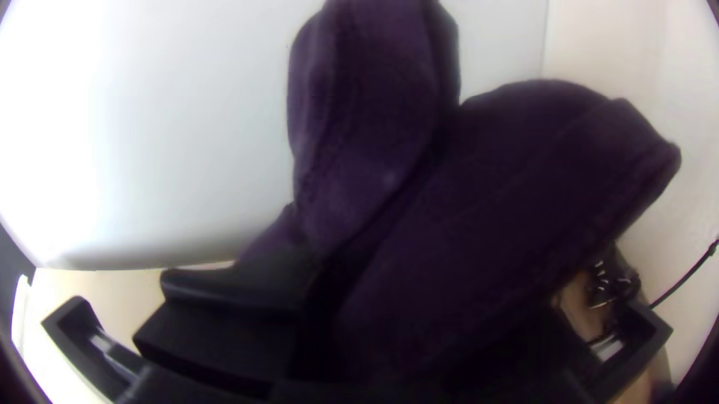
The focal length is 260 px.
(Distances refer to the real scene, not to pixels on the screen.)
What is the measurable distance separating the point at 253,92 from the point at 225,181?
153 mm

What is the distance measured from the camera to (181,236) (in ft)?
1.337

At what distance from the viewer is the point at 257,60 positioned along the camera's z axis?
10.49 inches

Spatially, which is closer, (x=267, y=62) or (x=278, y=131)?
(x=267, y=62)

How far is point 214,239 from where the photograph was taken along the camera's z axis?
1.410 feet

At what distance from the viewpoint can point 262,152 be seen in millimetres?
346

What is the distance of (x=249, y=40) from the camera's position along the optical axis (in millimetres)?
248

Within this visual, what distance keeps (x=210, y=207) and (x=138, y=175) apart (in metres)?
0.145

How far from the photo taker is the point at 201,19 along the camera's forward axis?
214mm

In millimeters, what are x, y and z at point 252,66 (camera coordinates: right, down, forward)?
(-128, -125, 269)

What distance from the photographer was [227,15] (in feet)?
0.727

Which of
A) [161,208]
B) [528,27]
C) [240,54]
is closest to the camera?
[240,54]

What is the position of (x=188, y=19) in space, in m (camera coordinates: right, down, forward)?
(-0.198, -0.176, 0.208)

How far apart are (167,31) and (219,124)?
0.148 metres

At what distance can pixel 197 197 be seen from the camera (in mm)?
363

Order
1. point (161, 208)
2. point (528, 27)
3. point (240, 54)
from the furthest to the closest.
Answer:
1. point (161, 208)
2. point (528, 27)
3. point (240, 54)

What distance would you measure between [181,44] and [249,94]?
11.5cm

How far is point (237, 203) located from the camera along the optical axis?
0.390 metres

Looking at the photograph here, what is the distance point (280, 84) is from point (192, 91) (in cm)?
11.7

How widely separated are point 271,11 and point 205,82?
0.118m

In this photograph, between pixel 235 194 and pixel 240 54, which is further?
pixel 235 194

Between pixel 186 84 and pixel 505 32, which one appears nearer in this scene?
pixel 186 84

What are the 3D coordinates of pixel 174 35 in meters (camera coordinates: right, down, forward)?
(-0.221, -0.162, 0.213)
